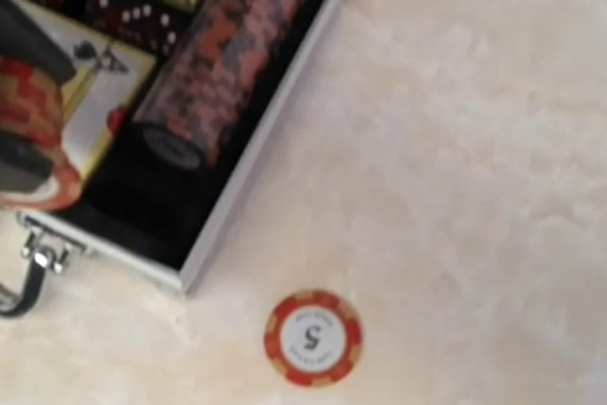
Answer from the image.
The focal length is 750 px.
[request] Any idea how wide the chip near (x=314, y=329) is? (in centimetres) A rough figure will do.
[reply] about 4 cm
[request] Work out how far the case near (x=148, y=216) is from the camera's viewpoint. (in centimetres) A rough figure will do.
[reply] about 29 cm
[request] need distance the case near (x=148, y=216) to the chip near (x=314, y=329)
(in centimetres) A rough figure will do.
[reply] about 8 cm
